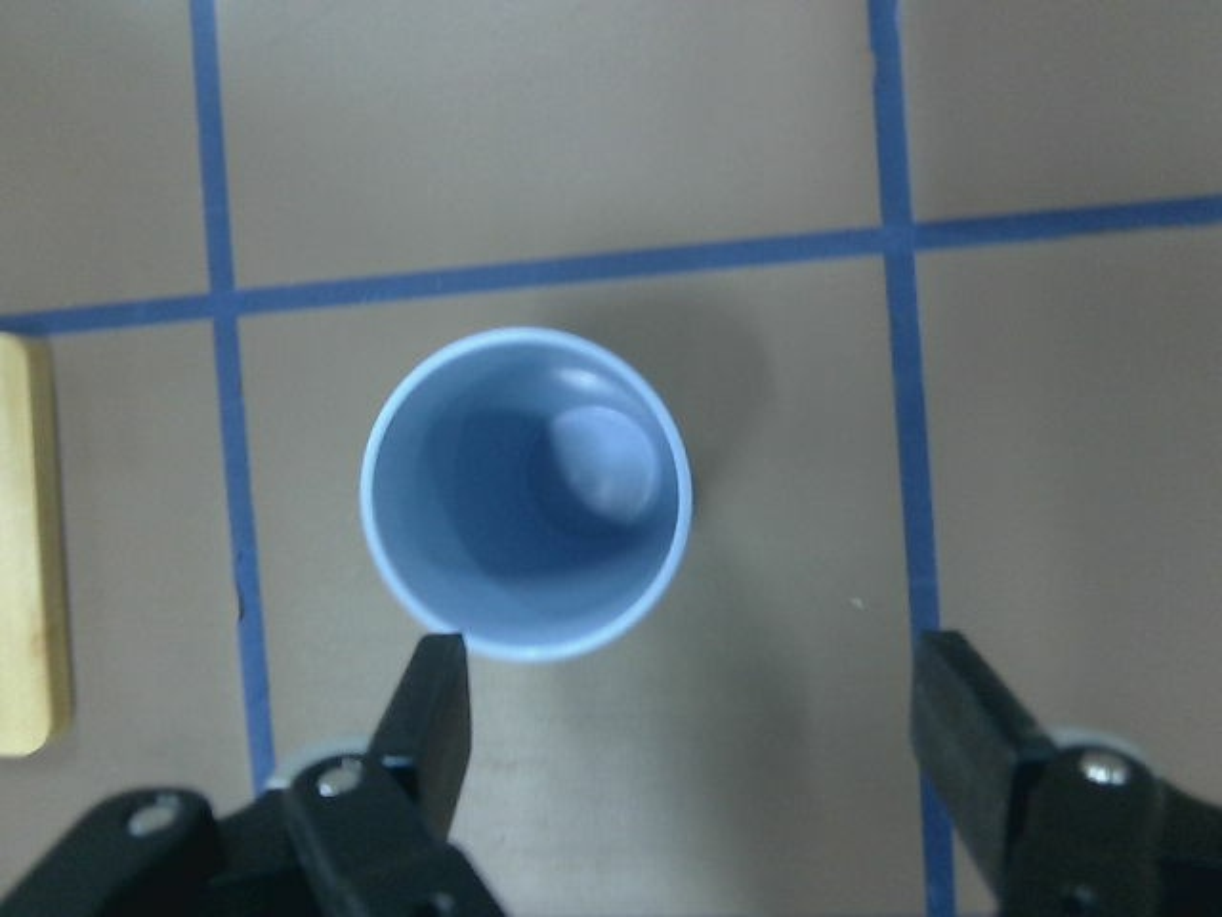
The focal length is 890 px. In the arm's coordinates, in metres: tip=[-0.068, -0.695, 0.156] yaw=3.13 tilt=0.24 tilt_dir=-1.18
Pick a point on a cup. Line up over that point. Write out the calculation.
Cup: at (527, 476)
Going straight down, the gripper lands at: (712, 573)
Gap right in the image ≈ -0.063 m
Gap up in the image ≈ 0.033 m
Image right, in the arm's axes = (cos(yaw), sin(yaw)) = (cos(3.13), sin(3.13)) = (-1.000, 0.012)
Image up, in the arm's axes = (-sin(yaw), cos(yaw)) = (-0.012, -1.000)
Move = gap right × image right + gap up × image up = -0.063 × (-1.000, 0.012) + 0.033 × (-0.012, -1.000) = (0.063, -0.034) m
New position = tip + move = (-0.068, -0.695) + (0.063, -0.034) = (-0.005, -0.729) m
Length of the move = √(0.063² + (-0.034)²) = 0.072 m
Lined up to begin with (within 0.02 m)? 0.072 ≥ 0.02, so no
